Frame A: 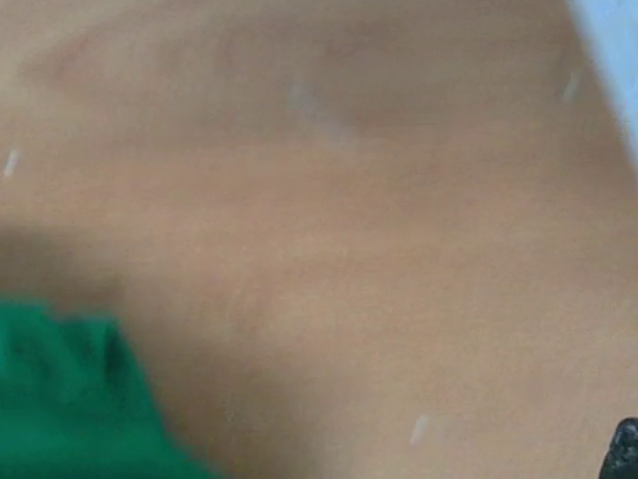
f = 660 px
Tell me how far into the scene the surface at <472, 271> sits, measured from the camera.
It's 17.8 centimeters away.
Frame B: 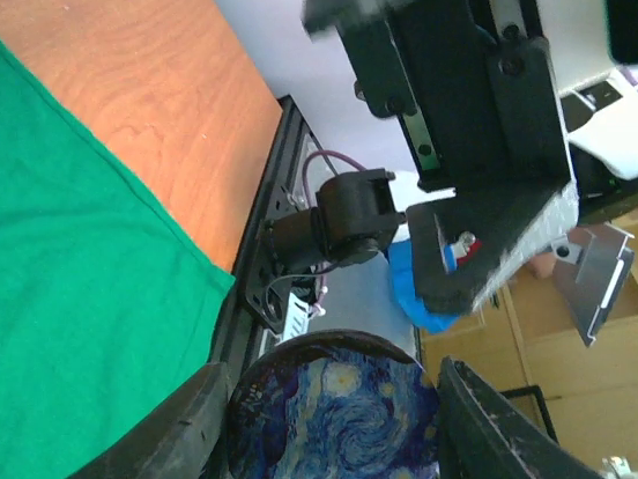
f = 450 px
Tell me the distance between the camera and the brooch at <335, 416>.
About 8.6 centimeters from the camera.
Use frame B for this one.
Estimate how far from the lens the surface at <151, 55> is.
The camera is 43.3 centimeters from the surface at <151, 55>.
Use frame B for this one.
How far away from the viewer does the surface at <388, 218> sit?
43.9 centimeters, roughly.
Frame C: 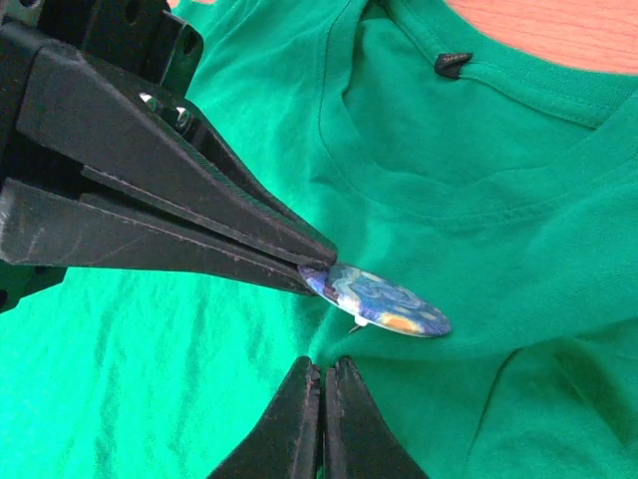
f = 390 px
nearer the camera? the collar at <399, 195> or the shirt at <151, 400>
the collar
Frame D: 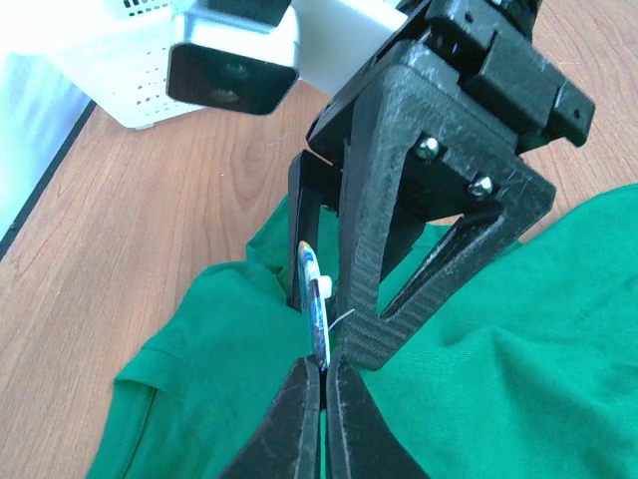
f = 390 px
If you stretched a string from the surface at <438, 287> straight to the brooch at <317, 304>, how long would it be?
Around 4.1 centimeters.
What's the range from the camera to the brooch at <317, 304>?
Depth: 9.5 centimeters.
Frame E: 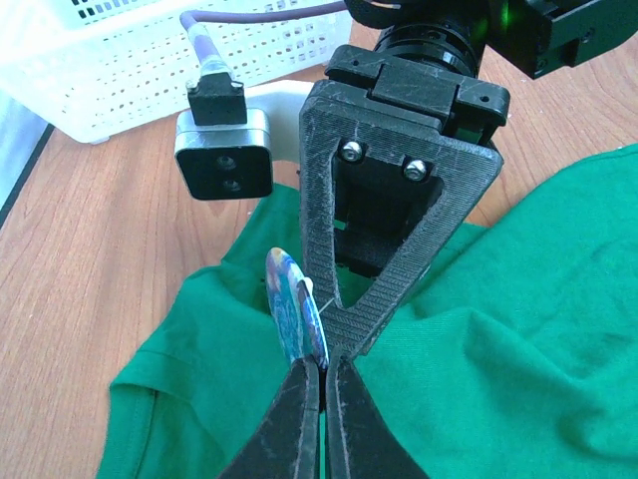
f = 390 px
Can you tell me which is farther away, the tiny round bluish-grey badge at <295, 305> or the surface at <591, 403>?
I think the surface at <591, 403>.
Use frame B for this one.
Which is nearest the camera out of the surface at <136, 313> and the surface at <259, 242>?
The surface at <136, 313> is nearer the lens.
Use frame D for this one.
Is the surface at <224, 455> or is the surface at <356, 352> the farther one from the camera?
the surface at <224, 455>
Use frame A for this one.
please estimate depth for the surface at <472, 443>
Depth: 17.7 centimeters.
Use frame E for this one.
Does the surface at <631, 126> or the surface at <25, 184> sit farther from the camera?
Farther: the surface at <25, 184>
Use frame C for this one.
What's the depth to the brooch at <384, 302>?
9.6 centimeters from the camera.
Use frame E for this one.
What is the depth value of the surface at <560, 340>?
The surface at <560, 340> sits about 18.9 centimeters away.
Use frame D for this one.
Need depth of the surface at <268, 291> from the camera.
Estimated at 23.9 centimeters.
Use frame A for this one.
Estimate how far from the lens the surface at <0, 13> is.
Roughly 17.5 centimeters from the viewpoint.
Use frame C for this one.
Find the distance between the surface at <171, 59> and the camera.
It's roughly 12.4 centimeters from the lens.
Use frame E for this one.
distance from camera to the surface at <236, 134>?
Looks like 16.0 centimeters.
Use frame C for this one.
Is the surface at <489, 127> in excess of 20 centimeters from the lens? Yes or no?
No.
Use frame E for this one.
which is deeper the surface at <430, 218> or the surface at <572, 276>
The surface at <572, 276> is the farther one.
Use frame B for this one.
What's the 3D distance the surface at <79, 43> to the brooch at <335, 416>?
Around 38.0 centimeters, point to point.
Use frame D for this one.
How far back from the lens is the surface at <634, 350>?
It's roughly 18.8 centimeters from the lens.
